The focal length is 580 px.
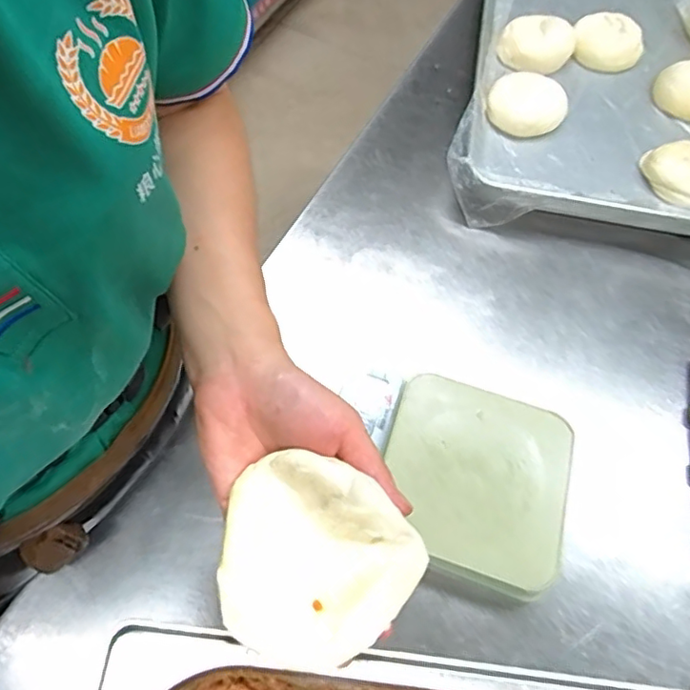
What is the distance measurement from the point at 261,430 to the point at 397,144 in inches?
17.65

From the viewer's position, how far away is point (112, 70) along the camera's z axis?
0.204 metres

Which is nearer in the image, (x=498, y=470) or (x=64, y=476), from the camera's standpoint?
(x=64, y=476)

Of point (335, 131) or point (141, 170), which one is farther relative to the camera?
point (335, 131)

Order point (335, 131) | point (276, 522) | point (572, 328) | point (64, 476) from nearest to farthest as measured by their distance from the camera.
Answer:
1. point (276, 522)
2. point (64, 476)
3. point (572, 328)
4. point (335, 131)

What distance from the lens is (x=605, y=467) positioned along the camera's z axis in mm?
514

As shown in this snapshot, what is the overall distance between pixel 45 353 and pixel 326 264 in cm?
37.9

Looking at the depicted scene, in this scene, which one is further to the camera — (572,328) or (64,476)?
(572,328)

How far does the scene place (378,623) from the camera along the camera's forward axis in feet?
0.953

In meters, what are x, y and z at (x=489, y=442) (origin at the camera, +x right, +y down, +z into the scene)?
(0.114, 0.076, 0.469)

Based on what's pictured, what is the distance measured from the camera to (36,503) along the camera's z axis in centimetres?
33.7

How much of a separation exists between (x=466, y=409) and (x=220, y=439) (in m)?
0.241

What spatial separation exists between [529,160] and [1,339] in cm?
58.6

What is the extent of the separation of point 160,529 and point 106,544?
4.2 cm

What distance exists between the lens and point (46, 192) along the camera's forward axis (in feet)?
0.637

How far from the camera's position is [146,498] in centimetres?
46.8

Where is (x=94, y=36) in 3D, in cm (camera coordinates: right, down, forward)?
(-9.0, -11.1, 19.8)

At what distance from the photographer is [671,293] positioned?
592 mm

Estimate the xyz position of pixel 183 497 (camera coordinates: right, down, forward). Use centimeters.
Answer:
(-13.1, 12.2, 47.0)

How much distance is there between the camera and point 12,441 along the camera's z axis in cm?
23.3

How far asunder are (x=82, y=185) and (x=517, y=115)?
0.571m

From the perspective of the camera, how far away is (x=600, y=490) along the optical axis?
0.507m

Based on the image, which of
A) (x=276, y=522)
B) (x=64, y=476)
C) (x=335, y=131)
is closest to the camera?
(x=276, y=522)
